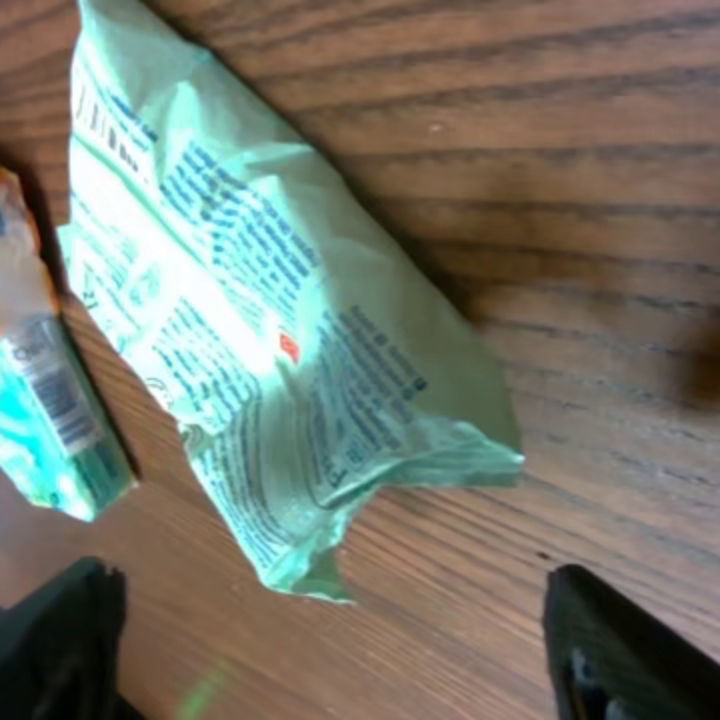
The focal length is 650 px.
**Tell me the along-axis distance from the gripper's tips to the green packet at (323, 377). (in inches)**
0.8 inches

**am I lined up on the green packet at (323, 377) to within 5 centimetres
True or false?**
True

